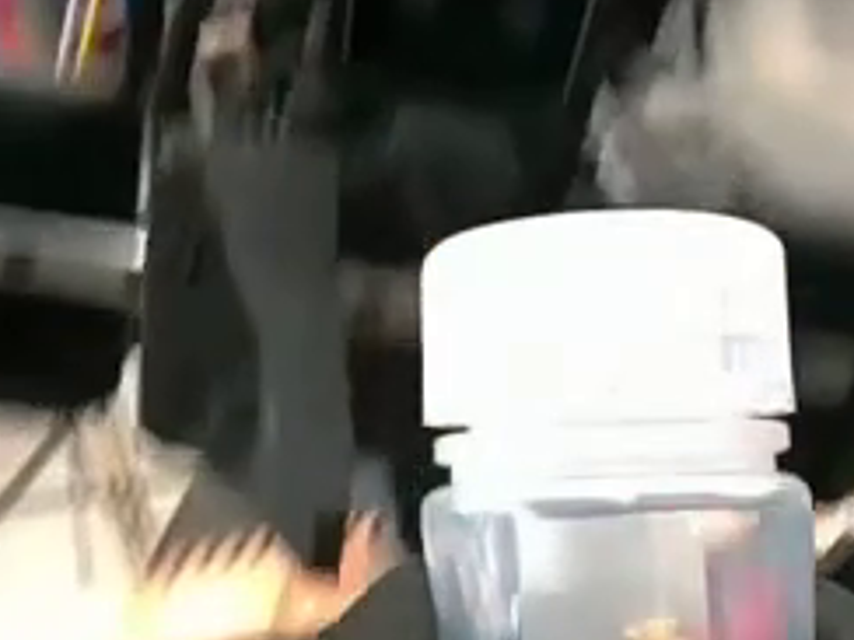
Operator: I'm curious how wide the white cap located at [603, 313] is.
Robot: Approx. 18 millimetres.
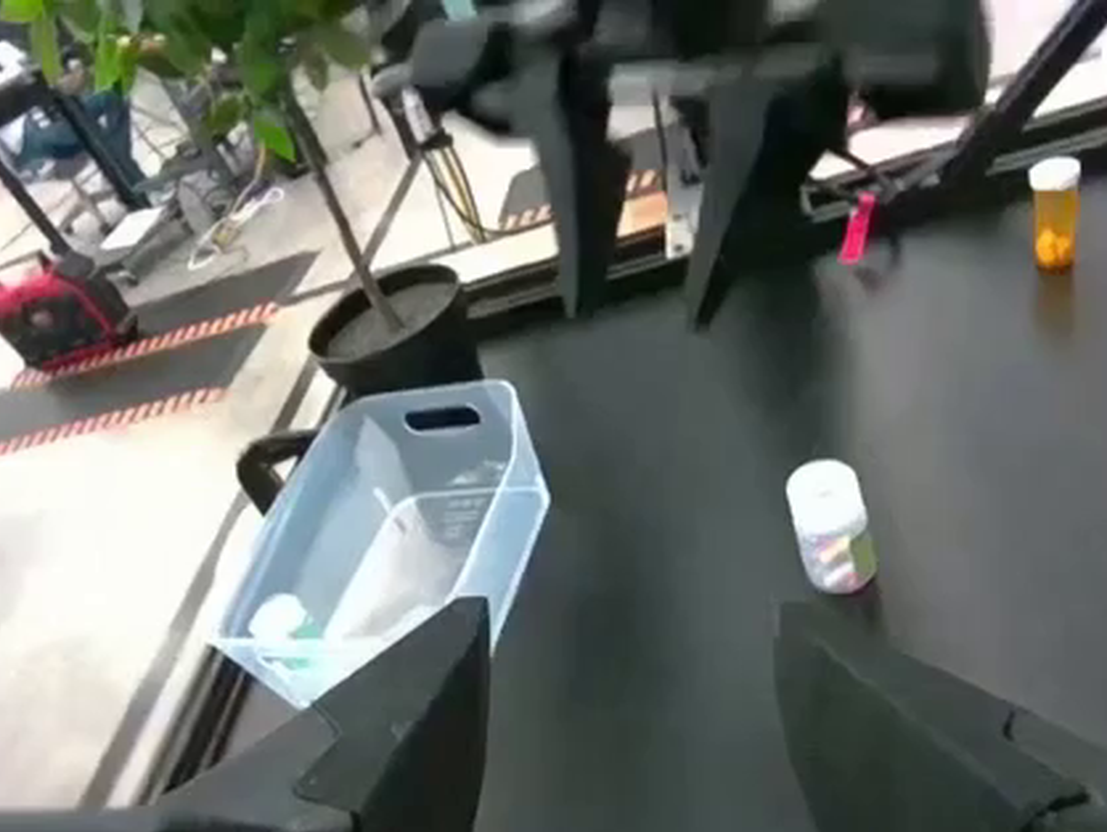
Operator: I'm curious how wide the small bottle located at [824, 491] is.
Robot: Approx. 32 millimetres.
